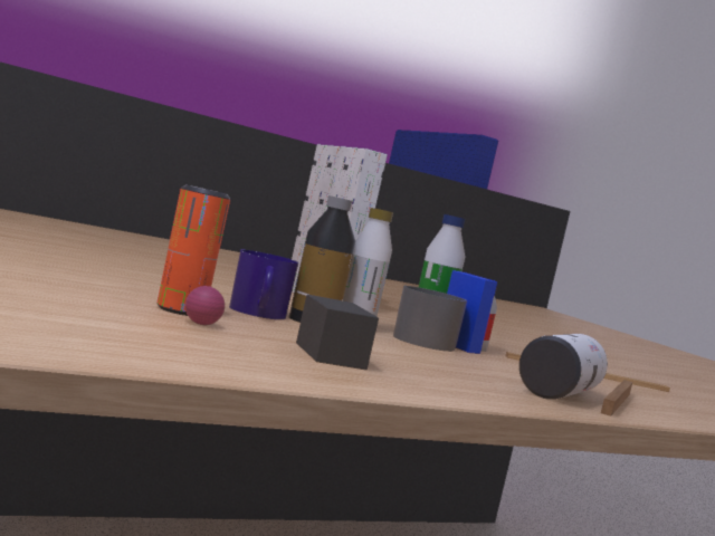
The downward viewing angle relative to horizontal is 4°.
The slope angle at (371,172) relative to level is 90°.
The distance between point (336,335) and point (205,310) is 13.9 cm.
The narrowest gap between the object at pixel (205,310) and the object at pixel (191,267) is 1.7 cm.
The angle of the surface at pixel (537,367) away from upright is 0°.
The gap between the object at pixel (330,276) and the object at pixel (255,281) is 0.5 cm.
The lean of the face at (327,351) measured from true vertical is 0°.
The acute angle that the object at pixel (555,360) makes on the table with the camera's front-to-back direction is 29°.
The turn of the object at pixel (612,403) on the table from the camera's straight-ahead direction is 22°.
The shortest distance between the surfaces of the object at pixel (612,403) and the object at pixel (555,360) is 1.6 cm.
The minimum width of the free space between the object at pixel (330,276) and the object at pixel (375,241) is 1.1 cm.
